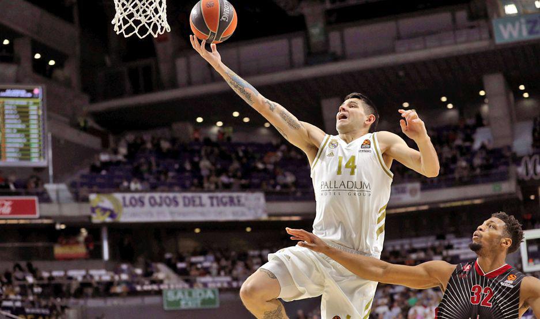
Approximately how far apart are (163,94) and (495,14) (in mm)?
13603

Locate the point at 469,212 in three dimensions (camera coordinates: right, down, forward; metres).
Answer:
(8.35, 2.22, 30.81)

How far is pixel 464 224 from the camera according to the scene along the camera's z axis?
30.9m

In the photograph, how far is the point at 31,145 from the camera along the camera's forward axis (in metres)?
23.0

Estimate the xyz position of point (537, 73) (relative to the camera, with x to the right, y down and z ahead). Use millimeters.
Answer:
(10863, -3481, 29812)

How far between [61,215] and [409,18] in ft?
49.5

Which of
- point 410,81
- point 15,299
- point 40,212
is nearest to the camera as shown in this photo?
point 15,299

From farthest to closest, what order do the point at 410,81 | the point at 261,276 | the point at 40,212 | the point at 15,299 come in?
the point at 410,81 → the point at 40,212 → the point at 15,299 → the point at 261,276

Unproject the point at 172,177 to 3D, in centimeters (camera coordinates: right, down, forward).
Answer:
(-370, 67, 2778)

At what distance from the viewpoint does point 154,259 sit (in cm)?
2931

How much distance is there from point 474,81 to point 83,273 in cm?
1730

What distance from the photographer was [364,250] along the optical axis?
19.2 ft

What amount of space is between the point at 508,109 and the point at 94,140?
17274 millimetres

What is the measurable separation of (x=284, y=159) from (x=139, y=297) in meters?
10.3

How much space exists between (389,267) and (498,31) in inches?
891

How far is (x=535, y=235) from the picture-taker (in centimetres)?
1145

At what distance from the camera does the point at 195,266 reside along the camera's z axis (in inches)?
1014

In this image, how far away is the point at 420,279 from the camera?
5.57 m

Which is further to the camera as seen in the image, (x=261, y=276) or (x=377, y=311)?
(x=377, y=311)

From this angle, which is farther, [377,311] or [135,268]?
[135,268]

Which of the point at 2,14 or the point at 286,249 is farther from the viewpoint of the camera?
the point at 2,14

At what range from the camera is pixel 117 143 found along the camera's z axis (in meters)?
33.2

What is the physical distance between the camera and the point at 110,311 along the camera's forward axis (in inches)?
872
